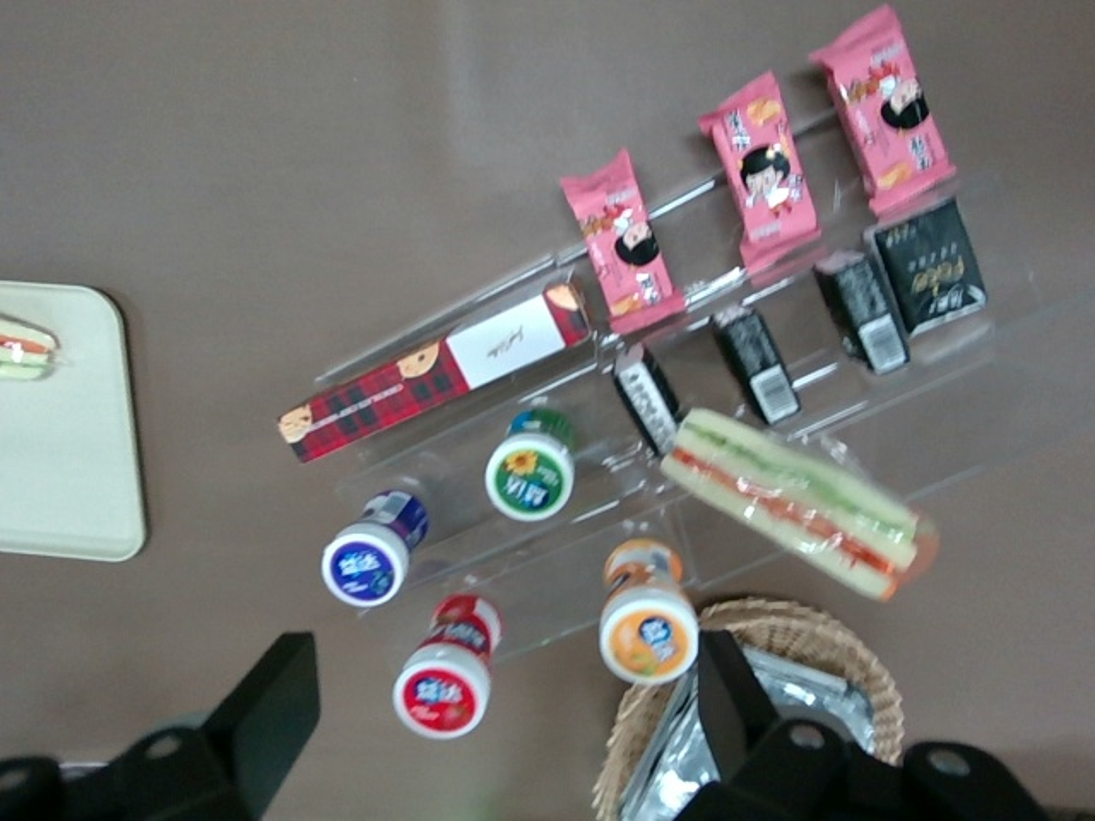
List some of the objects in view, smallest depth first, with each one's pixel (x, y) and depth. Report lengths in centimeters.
1. small bottle: [649, 626]; 36.4 cm
2. small bottle: [442, 690]; 38.4 cm
3. small black box: [856, 293]; 39.5 cm
4. small black box: [743, 337]; 40.7 cm
5. small black box: [933, 271]; 41.1 cm
6. small bottle: [531, 476]; 41.2 cm
7. small black box: [640, 383]; 41.9 cm
8. small bottle: [365, 565]; 43.4 cm
9. pink snack packet: [876, 94]; 43.6 cm
10. pink snack packet: [750, 132]; 44.8 cm
11. red plaid cookie box: [440, 372]; 45.9 cm
12. pink snack packet: [609, 209]; 46.8 cm
13. clear plastic display rack: [1001, 382]; 54.2 cm
14. silver foil packet: [678, 760]; 55.9 cm
15. woven basket: [794, 631]; 57.3 cm
16. white tray: [71, 469]; 62.8 cm

